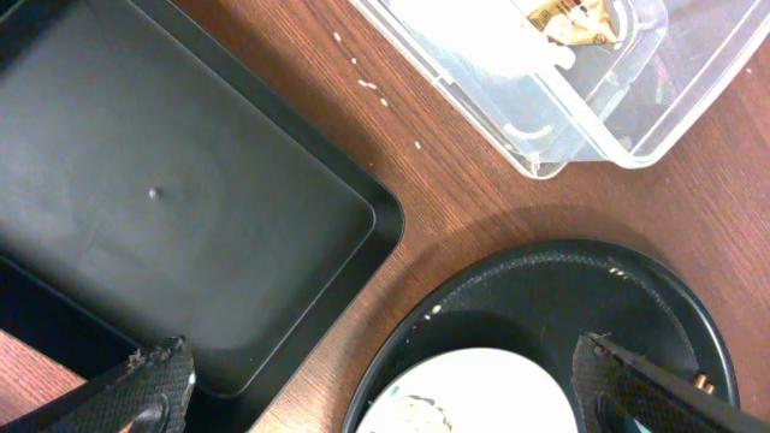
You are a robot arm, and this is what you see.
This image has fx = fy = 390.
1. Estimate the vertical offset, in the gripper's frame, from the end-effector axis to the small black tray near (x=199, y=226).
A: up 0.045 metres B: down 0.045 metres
B: down 0.045 metres
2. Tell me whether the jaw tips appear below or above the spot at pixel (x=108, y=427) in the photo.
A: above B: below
A: above
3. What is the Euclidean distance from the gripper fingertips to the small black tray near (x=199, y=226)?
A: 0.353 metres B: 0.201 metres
B: 0.201 metres
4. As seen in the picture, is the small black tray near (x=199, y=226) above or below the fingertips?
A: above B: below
A: above
